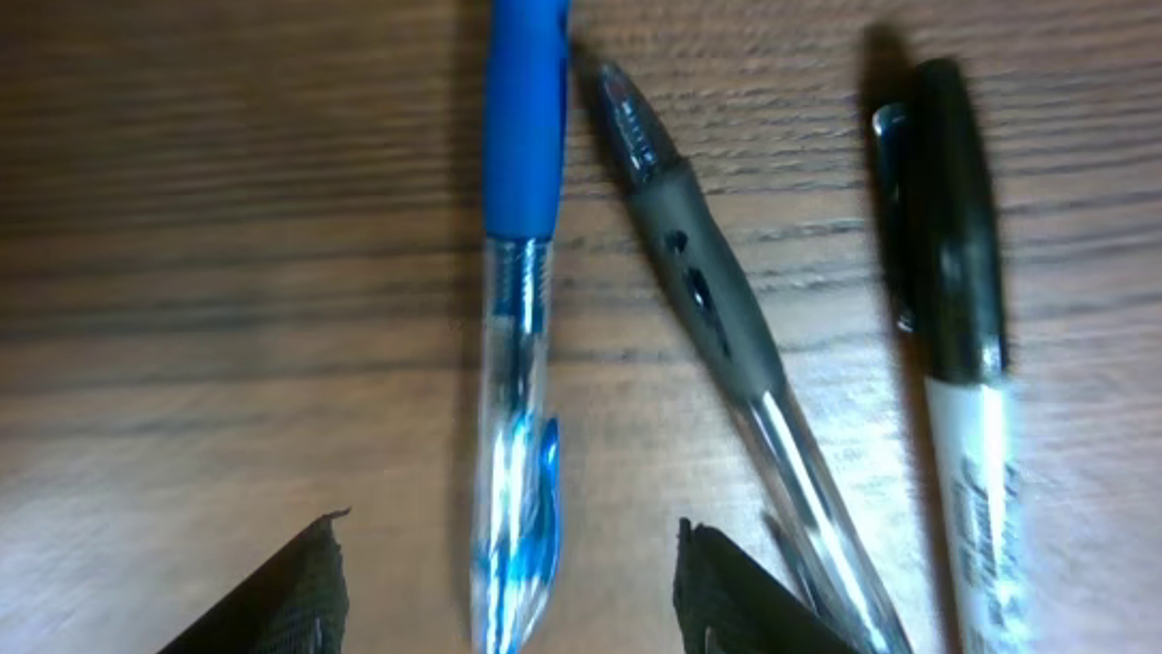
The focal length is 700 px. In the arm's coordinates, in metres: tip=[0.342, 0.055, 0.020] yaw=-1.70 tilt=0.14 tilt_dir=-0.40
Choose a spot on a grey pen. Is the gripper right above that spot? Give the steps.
Grey pen: pixel (725, 329)
Going straight down, the gripper lands at: (509, 462)
Gap right in the picture ≈ 0.034 m
Gap up in the picture ≈ 0.025 m
Picture right, in the arm's axes = (cos(yaw), sin(yaw)) = (cos(-1.70), sin(-1.70)) = (-0.129, -0.992)
Picture up, in the arm's axes = (-sin(yaw), cos(yaw)) = (0.992, -0.129)
Move = gap right · picture right + gap up · picture up = 0.034 · (-0.129, -0.992) + 0.025 · (0.992, -0.129) = (0.020, -0.037) m
Target = tip + move = (0.342, 0.055) + (0.020, -0.037) = (0.362, 0.018) m
Length of the move = √(0.020² + (-0.037)²) = 0.042 m
Lined up (within 0.02 m)? 0.042 ≥ 0.02, so no
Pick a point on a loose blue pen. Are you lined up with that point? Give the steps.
Loose blue pen: pixel (522, 243)
Going straight down, the gripper lands at: (509, 462)
Gap right in the picture ≈ 0.002 m
Gap up in the picture ≈ 0.039 m
Picture right, in the arm's axes = (cos(yaw), sin(yaw)) = (cos(-1.70), sin(-1.70)) = (-0.129, -0.992)
Picture up, in the arm's axes = (-sin(yaw), cos(yaw)) = (0.992, -0.129)
Move = gap right · picture right + gap up · picture up = 0.002 · (-0.129, -0.992) + 0.039 · (0.992, -0.129) = (0.038, -0.007) m
Target = tip + move = (0.342, 0.055) + (0.038, -0.007) = (0.380, 0.048) m
Length of the move = √(0.038² + (-0.007)²) = 0.039 m
Lined up (within 0.02 m)? 0.039 ≥ 0.02, so no
